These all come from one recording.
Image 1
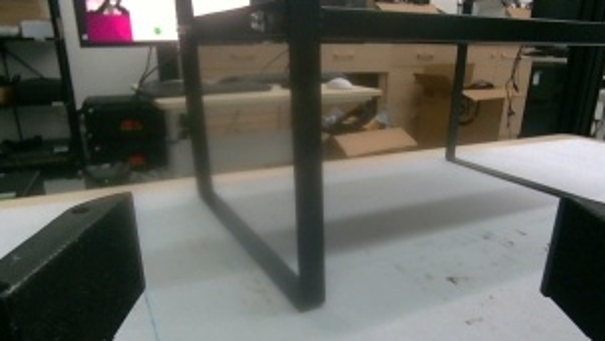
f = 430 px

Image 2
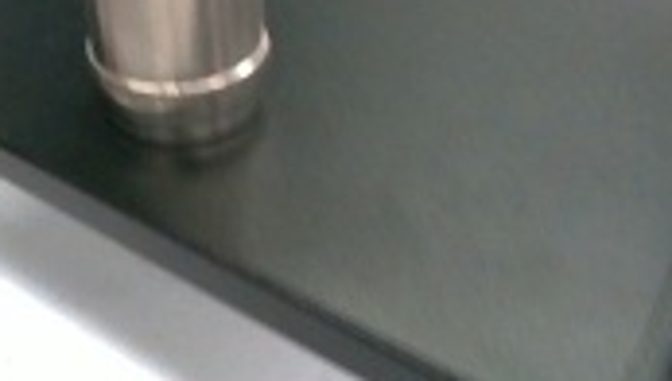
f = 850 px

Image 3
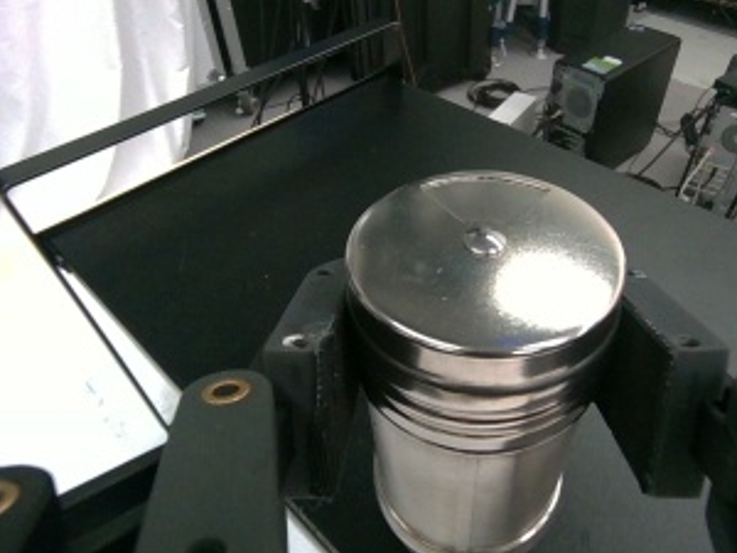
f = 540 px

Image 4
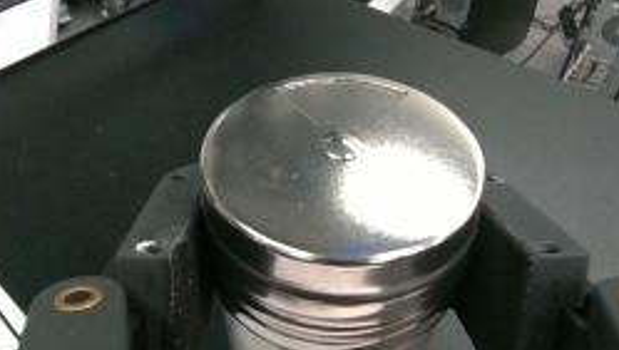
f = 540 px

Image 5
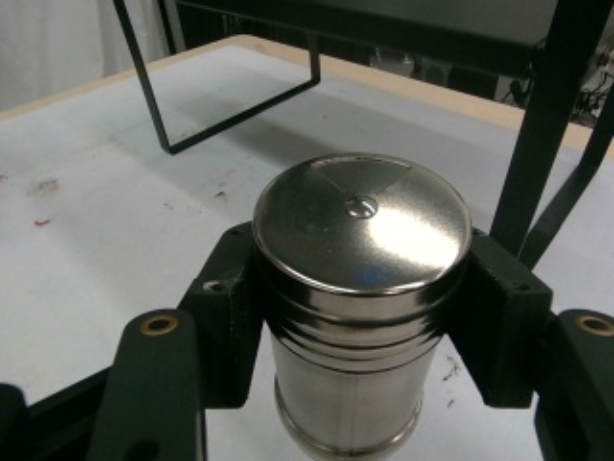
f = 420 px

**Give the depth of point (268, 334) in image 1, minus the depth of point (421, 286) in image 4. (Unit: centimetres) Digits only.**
14.8

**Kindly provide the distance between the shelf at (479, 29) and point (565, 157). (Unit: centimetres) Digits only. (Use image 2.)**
5.4

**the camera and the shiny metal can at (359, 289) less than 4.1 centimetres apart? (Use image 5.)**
no

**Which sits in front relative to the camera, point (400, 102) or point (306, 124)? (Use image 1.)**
point (306, 124)

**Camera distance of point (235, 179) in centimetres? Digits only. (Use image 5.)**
35.2

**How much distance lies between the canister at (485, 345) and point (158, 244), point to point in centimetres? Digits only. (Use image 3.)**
20.0

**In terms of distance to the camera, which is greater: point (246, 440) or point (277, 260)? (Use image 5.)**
point (246, 440)

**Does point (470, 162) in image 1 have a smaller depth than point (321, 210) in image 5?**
no

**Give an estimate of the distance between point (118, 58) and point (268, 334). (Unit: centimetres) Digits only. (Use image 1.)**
293.3

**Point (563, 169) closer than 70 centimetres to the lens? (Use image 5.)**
yes

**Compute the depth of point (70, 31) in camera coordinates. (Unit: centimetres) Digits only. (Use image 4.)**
179.7

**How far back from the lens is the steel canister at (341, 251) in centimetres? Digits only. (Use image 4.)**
5.7

